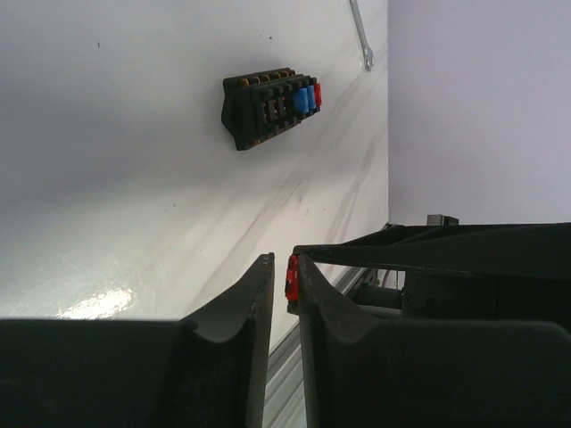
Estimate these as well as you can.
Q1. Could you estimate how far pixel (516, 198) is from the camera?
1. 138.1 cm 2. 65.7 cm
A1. 2

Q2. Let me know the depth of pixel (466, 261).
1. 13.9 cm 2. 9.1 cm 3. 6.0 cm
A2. 1

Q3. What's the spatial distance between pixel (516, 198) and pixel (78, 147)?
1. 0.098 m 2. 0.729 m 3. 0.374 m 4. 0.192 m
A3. 2

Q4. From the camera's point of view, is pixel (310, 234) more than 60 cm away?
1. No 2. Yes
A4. 1

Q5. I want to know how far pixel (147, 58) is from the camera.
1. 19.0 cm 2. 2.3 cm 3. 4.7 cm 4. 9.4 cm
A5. 1

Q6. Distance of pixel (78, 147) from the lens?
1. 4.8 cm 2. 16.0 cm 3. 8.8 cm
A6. 2

